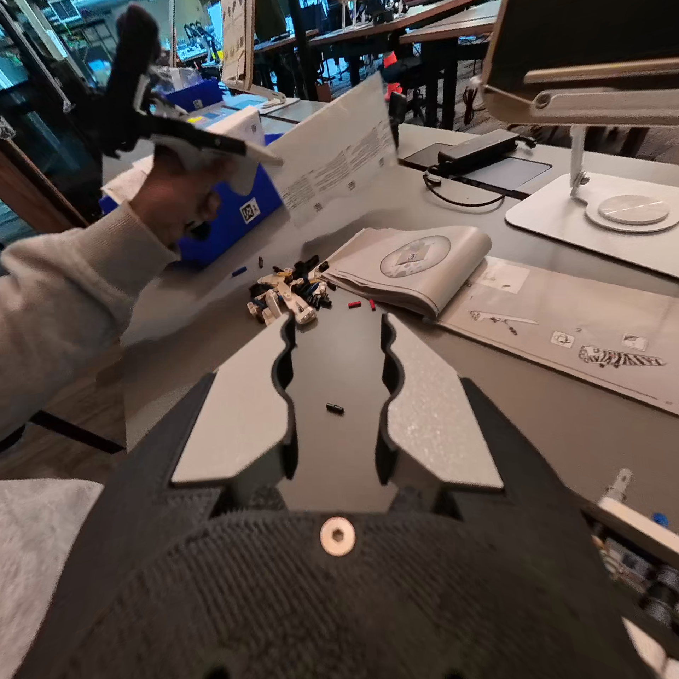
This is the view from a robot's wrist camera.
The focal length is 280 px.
Question: Give the depth of the surface at (369, 498) relative to the camera.
[A] 78.6 centimetres [B] 40.5 centimetres [C] 20.9 centimetres
Answer: C

Question: Less than 14 centimetres from the camera: is that where the surface at (132, 289) is?
[A] Yes [B] No
Answer: B

Question: Relative to the camera, is the surface at (544, 158) farther off than the surface at (112, 115)?
[A] Yes [B] No
Answer: A

Question: Does the surface at (355, 547) or the surface at (571, 12) sit farther from the camera?
[A] the surface at (571, 12) [B] the surface at (355, 547)
Answer: A

Question: how far away is the surface at (369, 498) from the surface at (52, 406)
[A] 633.9 centimetres [B] 95.5 centimetres [C] 337.3 centimetres [D] 179.5 centimetres
Answer: D

